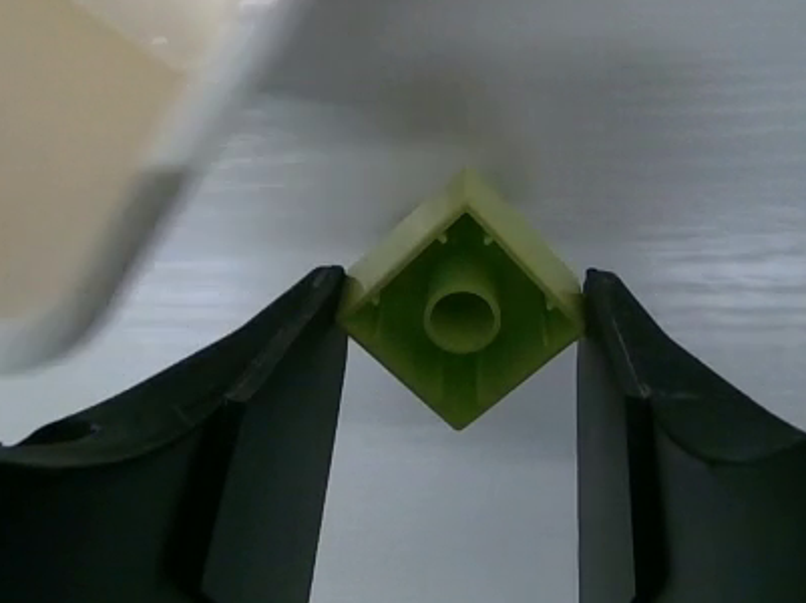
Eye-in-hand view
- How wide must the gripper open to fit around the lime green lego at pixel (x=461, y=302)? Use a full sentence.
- For the lime green lego at pixel (x=461, y=302), the width is 3.5 cm.
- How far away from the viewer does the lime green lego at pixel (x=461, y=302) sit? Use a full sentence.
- Seen from the camera, the lime green lego at pixel (x=461, y=302) lies at a depth of 14.3 cm.
